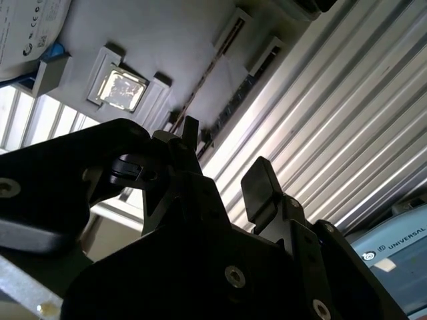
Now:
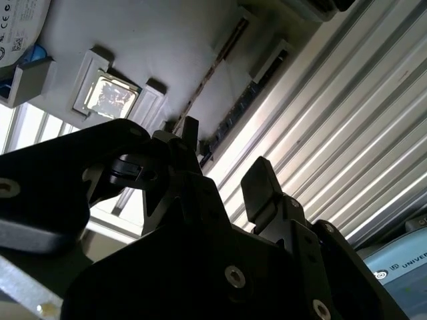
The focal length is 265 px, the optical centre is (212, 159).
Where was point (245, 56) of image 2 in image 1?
[242, 52]
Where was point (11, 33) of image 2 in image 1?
[38, 31]
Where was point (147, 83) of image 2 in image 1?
[155, 76]
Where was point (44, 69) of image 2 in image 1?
[62, 64]
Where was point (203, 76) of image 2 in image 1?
[204, 70]
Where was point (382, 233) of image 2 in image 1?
[371, 218]
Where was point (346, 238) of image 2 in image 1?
[338, 223]
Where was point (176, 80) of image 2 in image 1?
[180, 74]
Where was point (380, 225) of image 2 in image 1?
[369, 211]
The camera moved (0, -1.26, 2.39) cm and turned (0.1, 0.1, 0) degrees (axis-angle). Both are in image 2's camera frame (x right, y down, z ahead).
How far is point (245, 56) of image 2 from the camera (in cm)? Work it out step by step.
Match in image 1: (242, 52)
Lens distortion: small
Without the rotation = (242, 52) rotated by (-0.1, -0.1, 0) degrees = (242, 53)
Disparity in x = 242 - 245 = -3 px, too small to triangulate
Estimated depth ≈ 21.0 cm
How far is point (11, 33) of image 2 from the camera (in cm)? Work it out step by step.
Match in image 1: (38, 31)
Lens distortion: small
Without the rotation = (38, 31) rotated by (-0.1, -0.1, 0) degrees = (37, 31)
Disparity in x = 37 - 11 = 26 px
Pixels from centre = 37 - 212 = -175 px
Depth = (focal length · move right - pixels from centre · move ahead) / disparity = (265 · 0 - (-175) · 2.39) / 26 = (0 - (-418.25)) / 26 = 418.25 / 26 = 16.1 cm
